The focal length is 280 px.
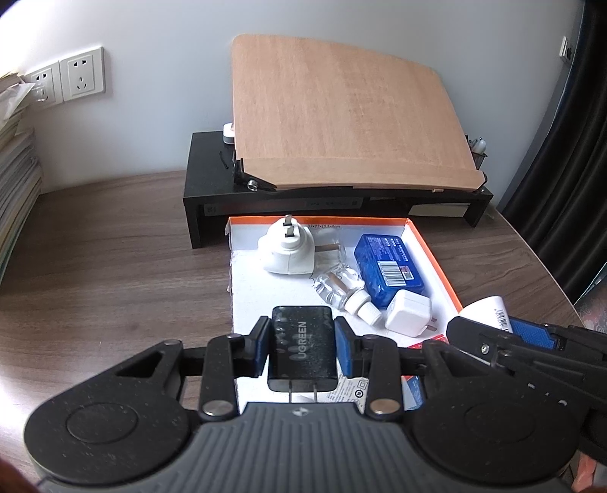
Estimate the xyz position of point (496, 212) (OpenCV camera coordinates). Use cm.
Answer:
(43.5, -10.6, 52.4)

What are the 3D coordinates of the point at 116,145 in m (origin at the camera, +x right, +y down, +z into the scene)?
(-0.323, -0.198, 0.383)

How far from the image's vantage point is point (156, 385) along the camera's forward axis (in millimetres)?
64

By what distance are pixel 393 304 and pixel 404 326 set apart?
0.026m

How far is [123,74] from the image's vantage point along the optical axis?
0.305m

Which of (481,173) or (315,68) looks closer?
(315,68)

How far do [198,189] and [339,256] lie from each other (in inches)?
6.89

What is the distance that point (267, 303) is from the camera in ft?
0.941

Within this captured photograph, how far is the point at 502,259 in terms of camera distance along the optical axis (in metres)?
0.408

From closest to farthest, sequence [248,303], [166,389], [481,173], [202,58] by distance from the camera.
[166,389] < [248,303] < [202,58] < [481,173]

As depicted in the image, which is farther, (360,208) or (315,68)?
(360,208)

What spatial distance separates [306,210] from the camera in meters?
0.411

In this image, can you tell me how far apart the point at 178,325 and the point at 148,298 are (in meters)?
0.051

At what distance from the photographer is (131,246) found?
31.5 centimetres

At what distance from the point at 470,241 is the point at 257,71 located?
43.0cm

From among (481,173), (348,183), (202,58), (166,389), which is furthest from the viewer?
(481,173)

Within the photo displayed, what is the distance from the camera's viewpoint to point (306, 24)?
13.05 inches

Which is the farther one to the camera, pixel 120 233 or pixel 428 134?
pixel 428 134

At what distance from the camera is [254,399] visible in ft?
0.700

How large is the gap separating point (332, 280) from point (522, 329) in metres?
0.195

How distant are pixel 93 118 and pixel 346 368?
516 millimetres

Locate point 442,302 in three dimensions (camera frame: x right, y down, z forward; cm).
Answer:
(15.4, 4.8, 28.3)

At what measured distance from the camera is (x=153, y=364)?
8.1cm
